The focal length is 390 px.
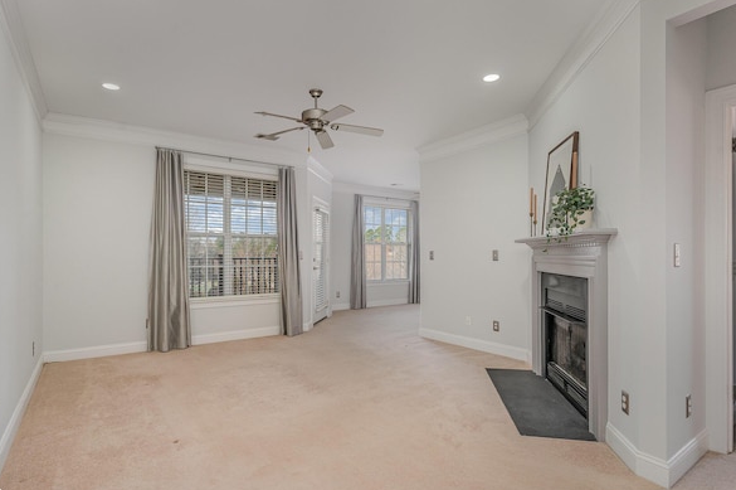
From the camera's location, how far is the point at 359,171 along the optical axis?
704cm

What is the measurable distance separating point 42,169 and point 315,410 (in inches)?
154

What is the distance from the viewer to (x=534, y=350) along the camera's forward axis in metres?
3.78

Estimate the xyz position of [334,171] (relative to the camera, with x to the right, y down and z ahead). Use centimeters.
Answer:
(-62, -133, 705)

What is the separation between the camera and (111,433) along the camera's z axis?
2548 mm

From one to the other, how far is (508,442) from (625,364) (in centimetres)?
85

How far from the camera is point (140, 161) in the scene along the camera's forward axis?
469 centimetres

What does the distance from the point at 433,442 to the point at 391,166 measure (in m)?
4.90

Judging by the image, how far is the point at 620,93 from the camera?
2347 millimetres

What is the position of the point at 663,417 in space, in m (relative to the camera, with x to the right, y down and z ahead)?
(1.56, 0.91, 2.03)

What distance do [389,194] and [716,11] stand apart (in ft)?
22.6

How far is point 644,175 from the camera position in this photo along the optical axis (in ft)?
6.94

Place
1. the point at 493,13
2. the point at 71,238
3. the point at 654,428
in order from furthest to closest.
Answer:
the point at 71,238
the point at 493,13
the point at 654,428

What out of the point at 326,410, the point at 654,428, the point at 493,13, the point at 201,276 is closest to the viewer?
the point at 654,428

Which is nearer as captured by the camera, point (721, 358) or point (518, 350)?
point (721, 358)

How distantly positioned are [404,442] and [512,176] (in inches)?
126

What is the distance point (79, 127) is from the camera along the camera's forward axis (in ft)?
14.2

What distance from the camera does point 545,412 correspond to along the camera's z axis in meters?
2.90

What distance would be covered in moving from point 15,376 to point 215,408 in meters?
1.39

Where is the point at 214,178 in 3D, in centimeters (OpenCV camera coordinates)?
(-210, -91, 525)

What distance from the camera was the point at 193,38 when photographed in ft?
8.97

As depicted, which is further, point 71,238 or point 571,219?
point 71,238
